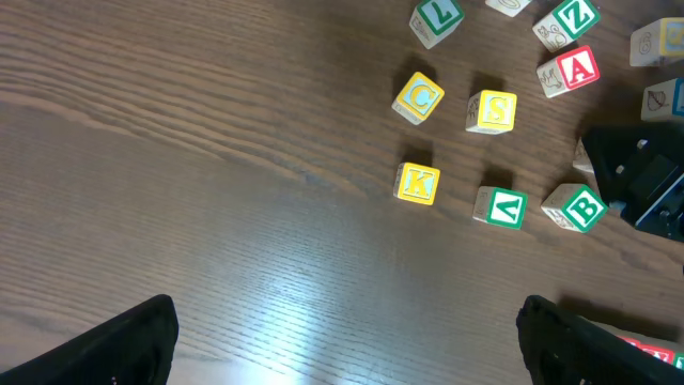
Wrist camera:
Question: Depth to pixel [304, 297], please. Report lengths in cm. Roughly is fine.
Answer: 32

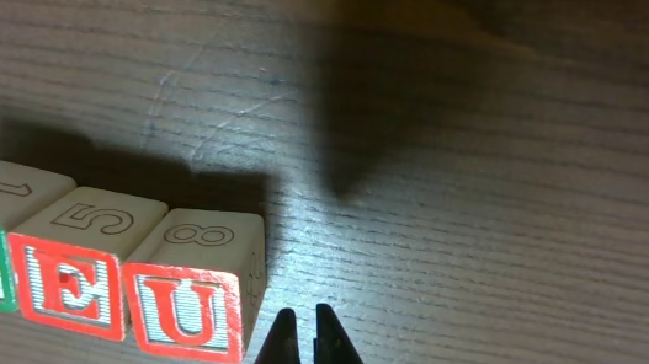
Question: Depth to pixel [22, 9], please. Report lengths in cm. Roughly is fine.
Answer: 10

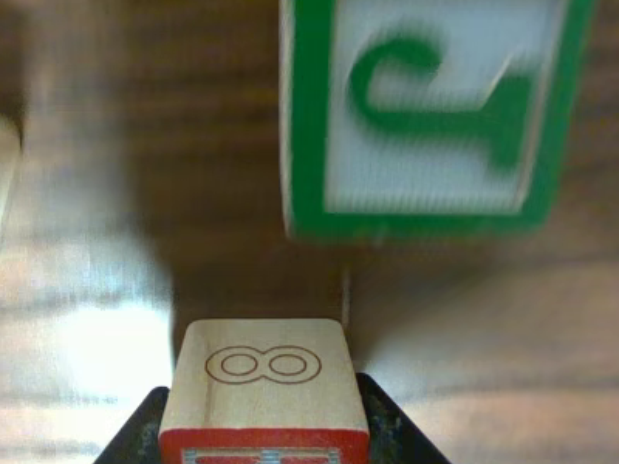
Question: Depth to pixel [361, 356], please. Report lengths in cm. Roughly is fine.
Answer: 10

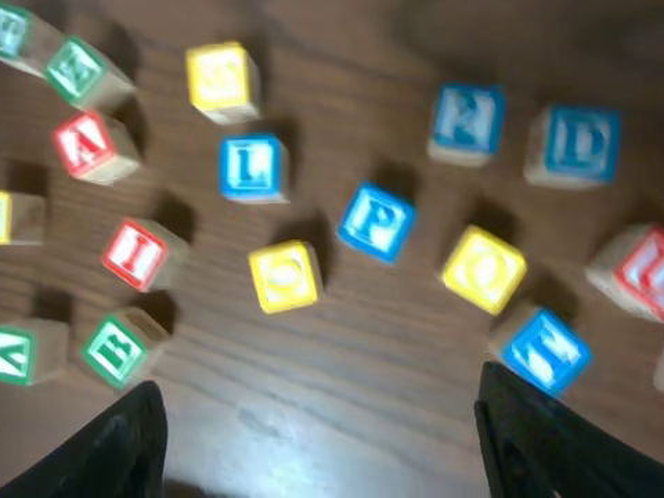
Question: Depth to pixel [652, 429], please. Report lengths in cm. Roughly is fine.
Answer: 24

